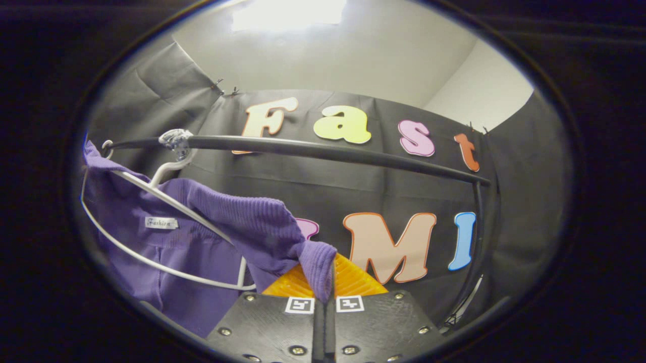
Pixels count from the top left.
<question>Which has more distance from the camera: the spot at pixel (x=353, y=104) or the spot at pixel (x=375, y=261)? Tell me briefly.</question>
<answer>The spot at pixel (x=353, y=104) is deeper.</answer>
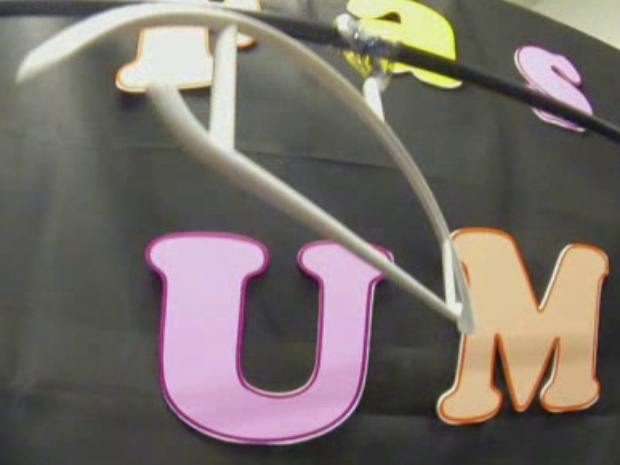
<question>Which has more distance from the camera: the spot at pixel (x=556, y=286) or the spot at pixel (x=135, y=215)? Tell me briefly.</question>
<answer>The spot at pixel (x=556, y=286) is deeper.</answer>
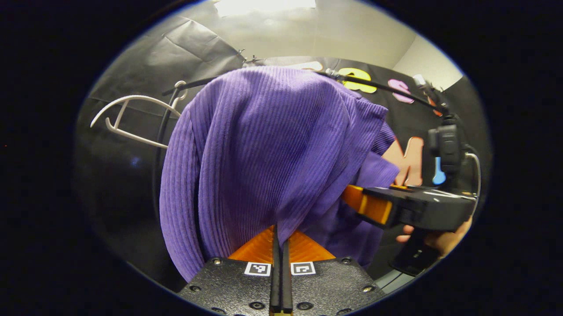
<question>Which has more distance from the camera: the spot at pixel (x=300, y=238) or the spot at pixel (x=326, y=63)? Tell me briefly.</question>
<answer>The spot at pixel (x=326, y=63) is deeper.</answer>
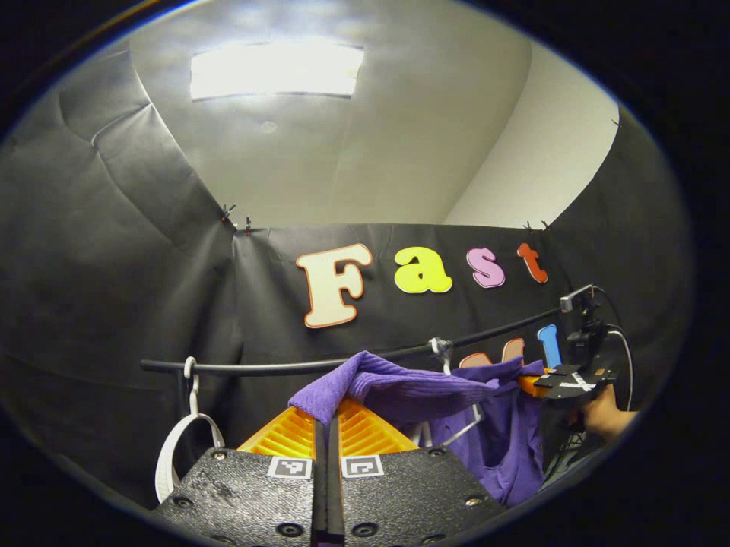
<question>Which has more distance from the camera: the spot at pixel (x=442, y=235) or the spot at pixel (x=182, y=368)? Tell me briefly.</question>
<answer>The spot at pixel (x=442, y=235) is deeper.</answer>
